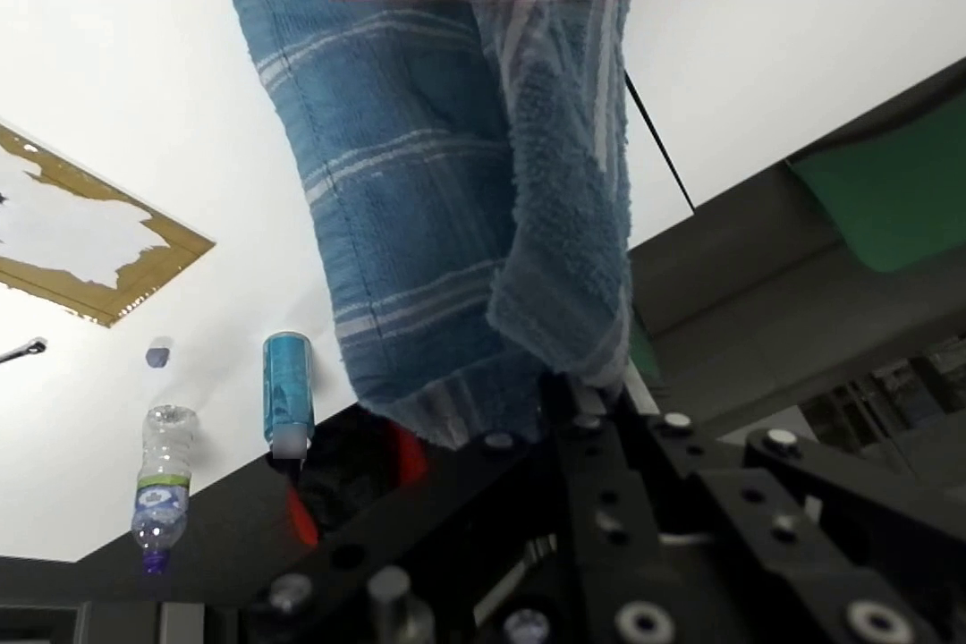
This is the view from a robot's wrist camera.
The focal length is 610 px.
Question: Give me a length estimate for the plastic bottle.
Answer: 249 millimetres

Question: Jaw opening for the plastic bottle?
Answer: 69 millimetres

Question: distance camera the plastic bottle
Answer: 969 millimetres

